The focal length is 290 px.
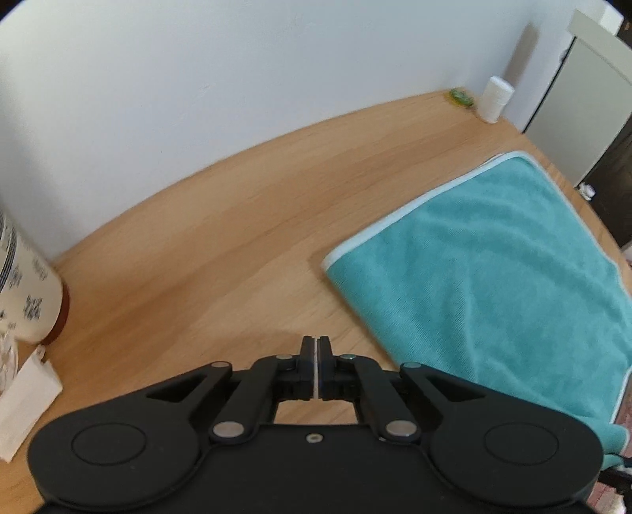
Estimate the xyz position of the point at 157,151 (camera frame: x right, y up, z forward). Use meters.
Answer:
(-0.129, 0.092, 0.197)

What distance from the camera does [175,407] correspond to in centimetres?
6.4

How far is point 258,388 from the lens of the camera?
77mm

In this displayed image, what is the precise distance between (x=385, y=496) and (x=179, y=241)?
233 mm

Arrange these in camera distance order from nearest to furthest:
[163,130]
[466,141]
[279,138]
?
[163,130] < [279,138] < [466,141]

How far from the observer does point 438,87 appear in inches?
15.19

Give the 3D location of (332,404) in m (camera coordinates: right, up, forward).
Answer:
(0.009, -0.090, 0.181)

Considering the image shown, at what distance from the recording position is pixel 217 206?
24.3cm

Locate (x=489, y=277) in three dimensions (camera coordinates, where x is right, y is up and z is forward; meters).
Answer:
(0.152, -0.009, 0.230)

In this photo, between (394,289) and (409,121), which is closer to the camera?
(394,289)

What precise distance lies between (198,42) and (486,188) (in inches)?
12.17

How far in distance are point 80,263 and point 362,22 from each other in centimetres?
35.0

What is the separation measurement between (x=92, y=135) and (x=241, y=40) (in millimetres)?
128

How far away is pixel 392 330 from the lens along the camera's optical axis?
0.201m

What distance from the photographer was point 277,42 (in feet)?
0.610

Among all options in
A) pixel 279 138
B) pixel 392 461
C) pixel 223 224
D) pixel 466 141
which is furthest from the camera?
pixel 466 141

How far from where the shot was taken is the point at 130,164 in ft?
0.612

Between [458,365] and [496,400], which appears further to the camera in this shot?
[458,365]

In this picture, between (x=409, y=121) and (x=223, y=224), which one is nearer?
(x=223, y=224)

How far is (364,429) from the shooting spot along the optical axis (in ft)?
0.197

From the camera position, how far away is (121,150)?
0.171 m

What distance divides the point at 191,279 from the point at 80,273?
4.60 inches

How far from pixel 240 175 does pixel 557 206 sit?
0.398m
